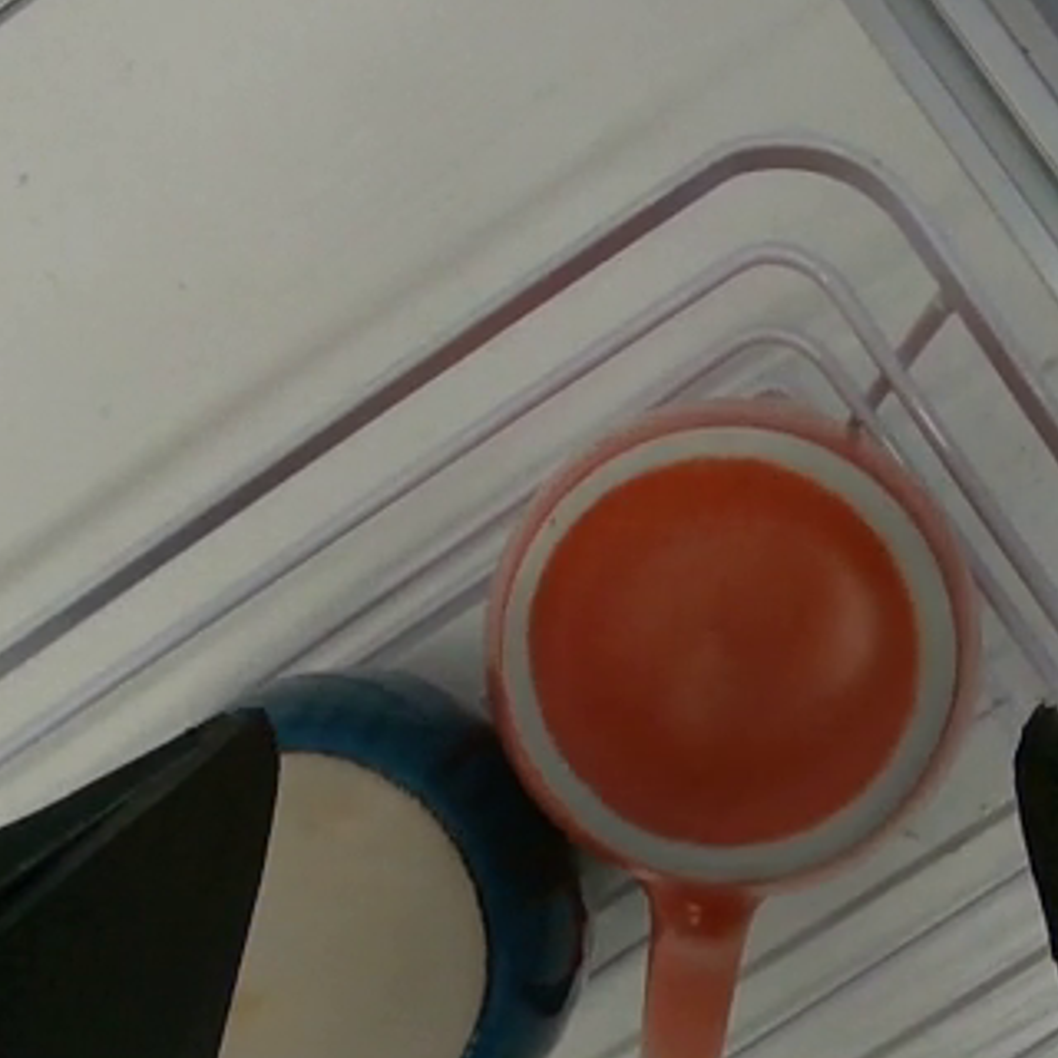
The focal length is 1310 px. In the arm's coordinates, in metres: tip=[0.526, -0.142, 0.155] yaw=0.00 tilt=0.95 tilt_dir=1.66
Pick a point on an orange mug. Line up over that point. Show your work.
Orange mug: at (735, 626)
Where the gripper would land: (654, 696)
Gap right in the image ≈ 0.010 m
Gap up in the image ≈ 0.008 m
Image right, in the arm's axes = (cos(yaw), sin(yaw)) = (cos(0.00), sin(0.00)) = (1.000, 0.000)
Image up, in the arm's axes = (-sin(yaw), cos(yaw)) = (0.000, 1.000)
Move = gap right × image right + gap up × image up = 0.010 × (1.000, 0.000) + 0.008 × (0.000, 1.000) = (0.010, 0.008) m
Goal = tip + move = (0.526, -0.142) + (0.010, 0.008) = (0.536, -0.134) m
Distance to move = √(0.010² + 0.008²) = 0.013 m
Already lined up (within 0.02 m)? 0.013 < 0.02, so yes
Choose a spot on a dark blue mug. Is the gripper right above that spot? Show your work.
Dark blue mug: at (411, 963)
Where the gripper would land: (654, 696)
Gap right in the image ≈ -0.044 m
Gap up in the image ≈ -0.045 m
Image right, in the arm's axes = (cos(yaw), sin(yaw)) = (cos(0.00), sin(0.00)) = (1.000, 0.000)
Image up, in the arm's axes = (-sin(yaw), cos(yaw)) = (0.000, 1.000)
Move = gap right × image right + gap up × image up = -0.044 × (1.000, 0.000) + (-0.045) × (0.000, 1.000) = (-0.044, -0.045) m
Goal = tip + move = (0.526, -0.142) + (-0.044, -0.045) = (0.482, -0.187) m
Distance to move = √((-0.044)² + (-0.045)²) = 0.063 m
Lined up (within 0.02 m)? 0.063 ≥ 0.02, so no
